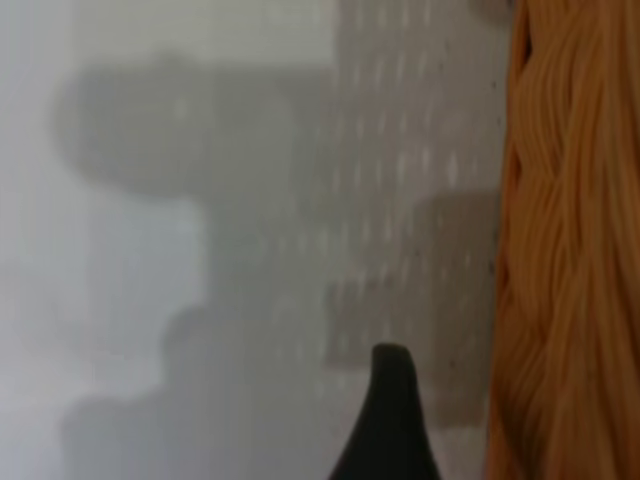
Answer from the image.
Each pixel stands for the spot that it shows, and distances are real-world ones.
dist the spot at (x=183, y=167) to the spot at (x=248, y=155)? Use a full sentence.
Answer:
From the spot at (x=183, y=167) to the spot at (x=248, y=155) it is 0.015 m.
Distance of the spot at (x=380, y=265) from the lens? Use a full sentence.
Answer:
Measured from the camera, the spot at (x=380, y=265) is 0.152 m away.
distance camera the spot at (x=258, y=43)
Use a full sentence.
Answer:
Along the camera's viewing axis, the spot at (x=258, y=43) is 0.140 m out.
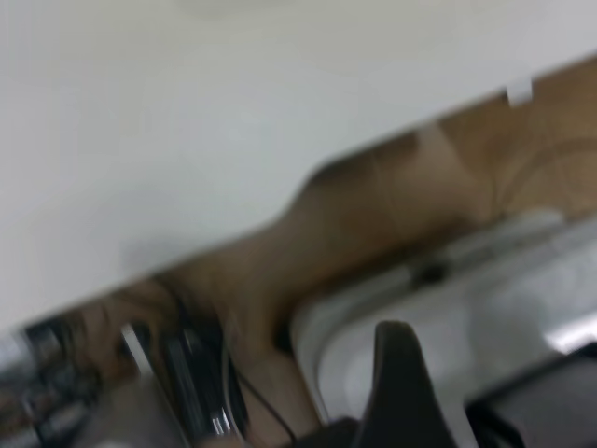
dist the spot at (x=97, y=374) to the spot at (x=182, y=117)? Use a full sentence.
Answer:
From the spot at (x=97, y=374) to the spot at (x=182, y=117) it is 1.072 m.
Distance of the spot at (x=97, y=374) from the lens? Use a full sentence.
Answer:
Measured from the camera, the spot at (x=97, y=374) is 1.299 m away.
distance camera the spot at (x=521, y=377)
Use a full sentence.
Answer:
Along the camera's viewing axis, the spot at (x=521, y=377) is 0.809 m out.
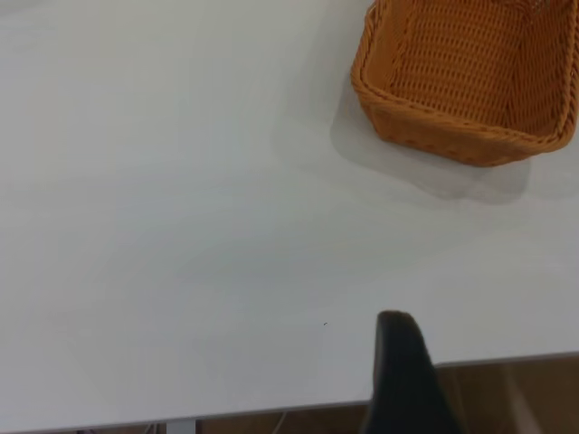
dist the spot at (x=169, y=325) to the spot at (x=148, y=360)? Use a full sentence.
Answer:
From the spot at (x=169, y=325) to the spot at (x=148, y=360) it is 0.032 m.
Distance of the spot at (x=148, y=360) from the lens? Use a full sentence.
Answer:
Measured from the camera, the spot at (x=148, y=360) is 0.454 m away.
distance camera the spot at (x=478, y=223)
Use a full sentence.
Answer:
Along the camera's viewing axis, the spot at (x=478, y=223) is 0.523 m out.
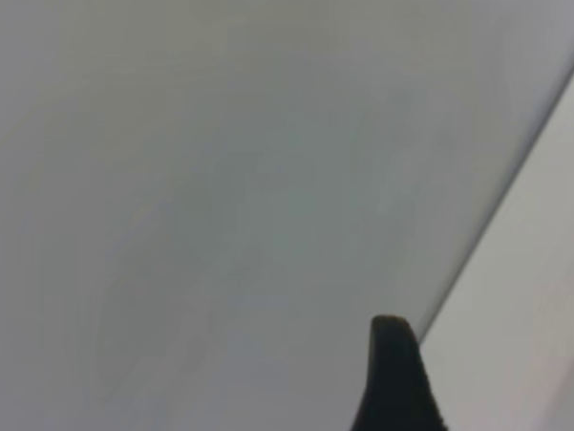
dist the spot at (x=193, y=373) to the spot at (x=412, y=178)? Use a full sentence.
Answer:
From the spot at (x=193, y=373) to the spot at (x=412, y=178) it is 0.302 m.
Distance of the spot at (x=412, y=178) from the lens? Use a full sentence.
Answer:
Measured from the camera, the spot at (x=412, y=178) is 0.621 m away.
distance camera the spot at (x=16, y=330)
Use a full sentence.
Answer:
Along the camera's viewing axis, the spot at (x=16, y=330) is 0.503 m out.
